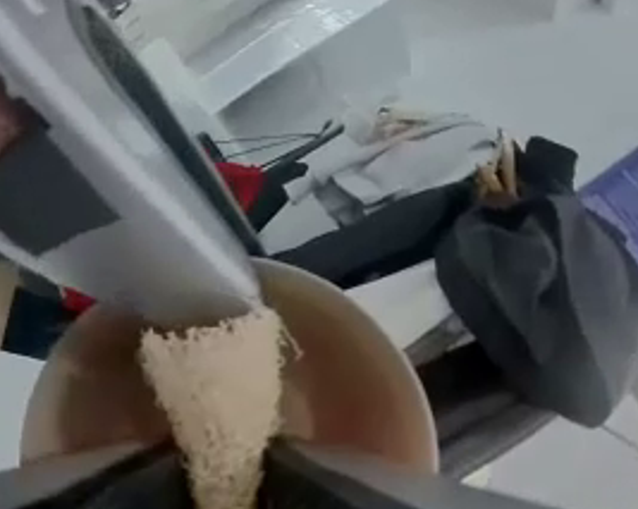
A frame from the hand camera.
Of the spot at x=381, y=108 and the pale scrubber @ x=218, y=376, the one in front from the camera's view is the pale scrubber @ x=218, y=376.
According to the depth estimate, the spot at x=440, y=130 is eight hundred thirteen millimetres from the camera.
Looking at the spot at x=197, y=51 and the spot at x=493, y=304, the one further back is the spot at x=197, y=51.
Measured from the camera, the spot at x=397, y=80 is one thousand two hundred fifty-four millimetres away.
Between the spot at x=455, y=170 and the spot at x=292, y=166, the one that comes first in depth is the spot at x=455, y=170.
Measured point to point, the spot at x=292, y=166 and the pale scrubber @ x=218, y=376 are nine hundred fifty-eight millimetres apart.
